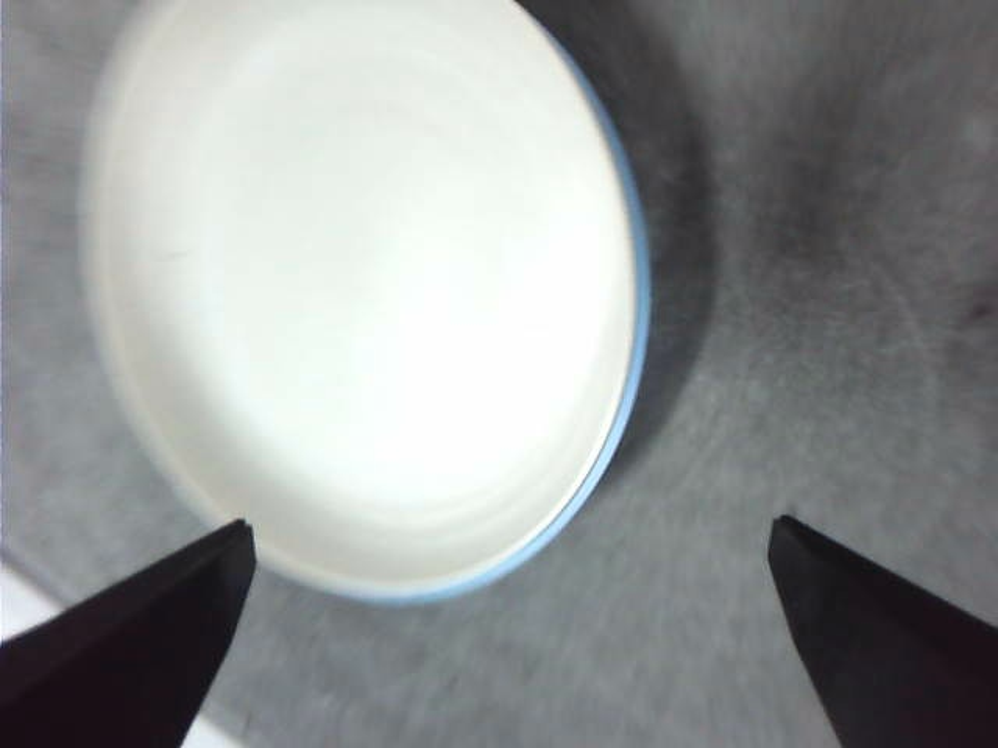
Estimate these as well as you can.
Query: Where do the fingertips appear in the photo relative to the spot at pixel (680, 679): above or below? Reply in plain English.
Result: The fingertips appear above the spot at pixel (680, 679) in the photo.
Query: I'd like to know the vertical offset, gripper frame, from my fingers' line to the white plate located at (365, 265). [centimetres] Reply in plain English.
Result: In the end effector frame, the vertical misalignment between the approach axis and the white plate is 2.0 cm up.
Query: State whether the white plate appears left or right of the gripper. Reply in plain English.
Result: Relative to my fingers, the white plate is on my left.
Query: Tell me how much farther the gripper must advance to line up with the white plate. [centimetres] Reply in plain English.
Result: Projected onto the approach axis, the distance from the fingertips to the white plate comes to 13.0 cm.
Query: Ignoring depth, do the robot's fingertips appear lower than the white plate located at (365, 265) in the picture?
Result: Yes.
